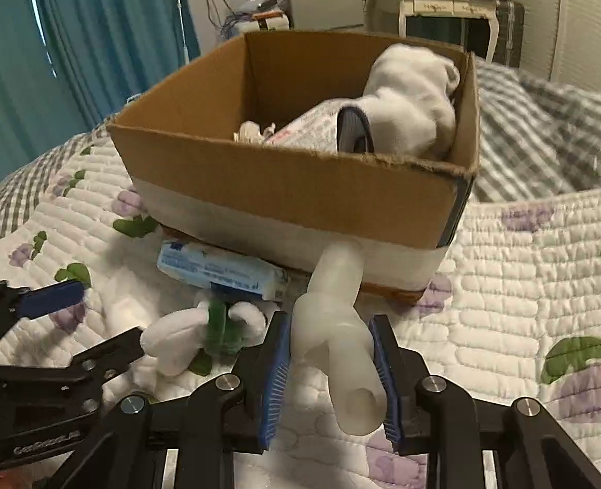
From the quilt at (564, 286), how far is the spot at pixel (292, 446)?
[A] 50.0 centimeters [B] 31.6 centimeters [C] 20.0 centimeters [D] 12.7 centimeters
C
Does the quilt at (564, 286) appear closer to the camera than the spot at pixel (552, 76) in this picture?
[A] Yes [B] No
A
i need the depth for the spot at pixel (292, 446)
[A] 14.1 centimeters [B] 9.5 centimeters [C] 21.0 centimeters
A
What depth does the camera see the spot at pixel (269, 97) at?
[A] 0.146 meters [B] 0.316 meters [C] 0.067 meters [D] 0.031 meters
B
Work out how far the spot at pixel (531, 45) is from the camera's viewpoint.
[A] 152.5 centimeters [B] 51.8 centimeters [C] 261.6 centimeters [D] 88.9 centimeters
A
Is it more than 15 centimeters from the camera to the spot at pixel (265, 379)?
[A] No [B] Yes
A
